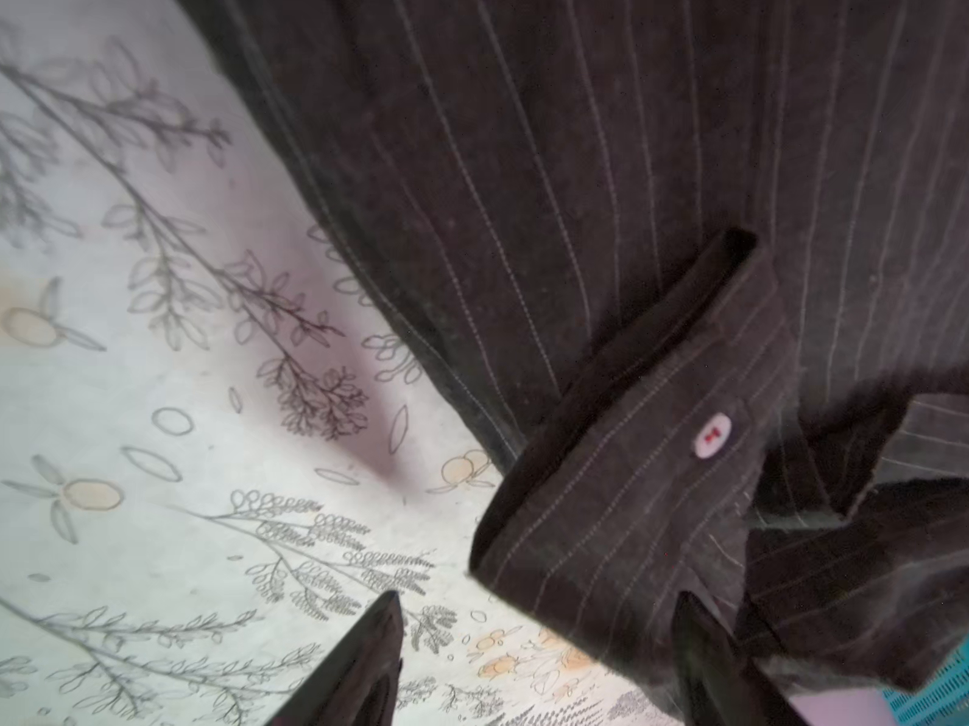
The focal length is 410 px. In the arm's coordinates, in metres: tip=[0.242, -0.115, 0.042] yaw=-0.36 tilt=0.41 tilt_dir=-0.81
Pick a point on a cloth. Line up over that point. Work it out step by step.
Cloth: pixel (533, 156)
Going straight down, the gripper lands at: (489, 489)
Gap right in the image ~ 0.008 m
Gap up in the image ~ 0.085 m
Image right, in the arm's axes = (cos(yaw), sin(yaw)) = (cos(-0.36), sin(-0.36)) = (0.936, -0.352)
Image up, in the arm's axes = (-sin(yaw), cos(yaw)) = (0.352, 0.936)
Move = gap right * image right + gap up * image up = 0.008 * (0.936, -0.352) + 0.085 * (0.352, 0.936) = (0.037, 0.077) m
Target = tip + move = (0.242, -0.115) + (0.037, 0.077) = (0.279, -0.038) m
Length of the move = sqrt(0.037**2 + 0.077**2) = 0.085 m
Lined up already (within 0.02 m)? 0.085 >= 0.02, so no
